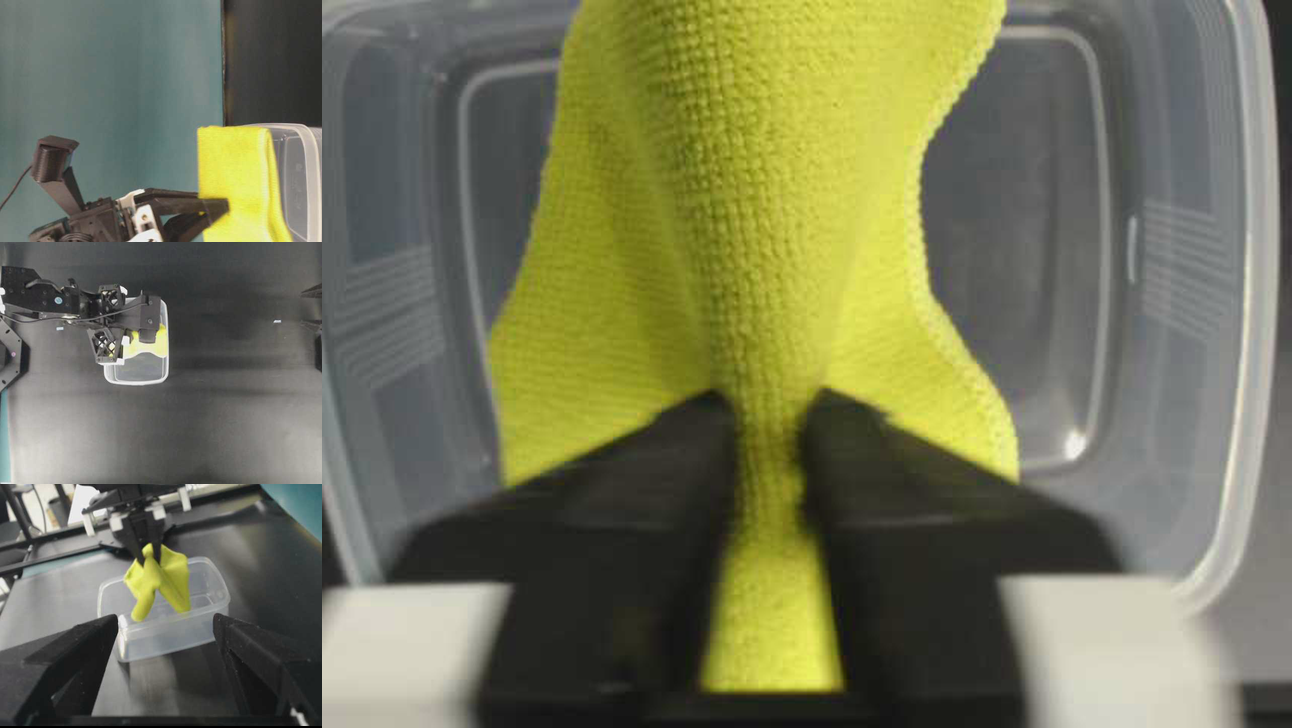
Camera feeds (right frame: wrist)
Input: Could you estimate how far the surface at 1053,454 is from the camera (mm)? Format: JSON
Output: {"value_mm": 273}
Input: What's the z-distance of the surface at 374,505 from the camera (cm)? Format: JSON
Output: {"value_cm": 25.3}
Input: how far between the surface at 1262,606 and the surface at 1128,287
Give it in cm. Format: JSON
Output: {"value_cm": 11.2}
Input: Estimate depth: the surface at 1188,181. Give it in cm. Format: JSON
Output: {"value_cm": 24.1}
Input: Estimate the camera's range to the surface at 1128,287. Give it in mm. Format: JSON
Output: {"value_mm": 260}
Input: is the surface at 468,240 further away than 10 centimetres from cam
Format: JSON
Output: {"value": true}
